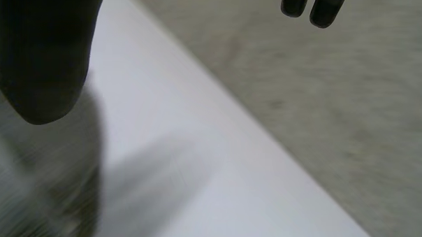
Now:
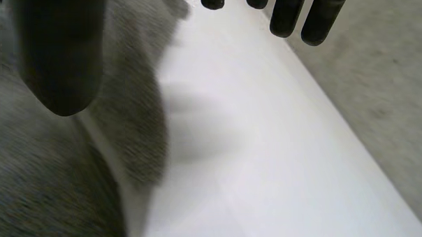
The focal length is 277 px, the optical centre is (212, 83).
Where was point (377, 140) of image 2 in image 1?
[278, 128]
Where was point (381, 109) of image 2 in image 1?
[275, 101]
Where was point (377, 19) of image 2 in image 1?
[257, 20]
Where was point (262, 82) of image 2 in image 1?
[149, 121]
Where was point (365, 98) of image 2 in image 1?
[262, 93]
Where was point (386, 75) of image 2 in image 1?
[273, 70]
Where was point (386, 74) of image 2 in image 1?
[274, 69]
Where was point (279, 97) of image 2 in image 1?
[169, 129]
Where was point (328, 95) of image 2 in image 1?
[231, 96]
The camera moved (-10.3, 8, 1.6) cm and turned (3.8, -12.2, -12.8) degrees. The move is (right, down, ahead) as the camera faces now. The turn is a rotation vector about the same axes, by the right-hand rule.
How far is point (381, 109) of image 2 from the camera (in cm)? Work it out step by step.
Same point in image 1: (275, 101)
Lens distortion: small
Without the rotation = (275, 101) rotated by (-3.8, 12.2, 12.8) degrees = (333, 143)
Parallax in x = 333 - 381 = -48 px
Pixels from centre = 333 - 212 = 121 px
Depth = (focal length · move right - pixels from centre · move ahead) / parallax = (277 · (-10.3) - 121 · 1.6) / (-48) = (-2853.1 - 193.6) / (-48) = -3046.7 / (-48) = 63.5 cm
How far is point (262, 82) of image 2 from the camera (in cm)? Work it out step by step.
Same point in image 1: (149, 121)
Lens distortion: small
Without the rotation = (149, 121) rotated by (-3.8, 12.2, 12.8) degrees = (200, 130)
Parallax in x = 200 - 262 = -62 px
Pixels from centre = 200 - 212 = -12 px
Depth = (focal length · move right - pixels from centre · move ahead) / parallax = (277 · (-10.3) - (-12) · 1.6) / (-62) = (-2853.1 - (-19.2)) / (-62) = -2833.9 / (-62) = 45.7 cm
